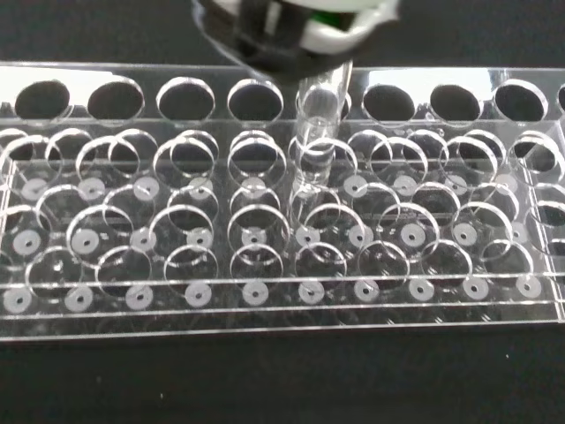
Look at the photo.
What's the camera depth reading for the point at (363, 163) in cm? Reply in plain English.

That's 26.3 cm.

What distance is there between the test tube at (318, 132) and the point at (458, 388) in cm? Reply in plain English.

I get 12.9 cm.

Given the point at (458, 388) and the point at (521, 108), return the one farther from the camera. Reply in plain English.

the point at (521, 108)

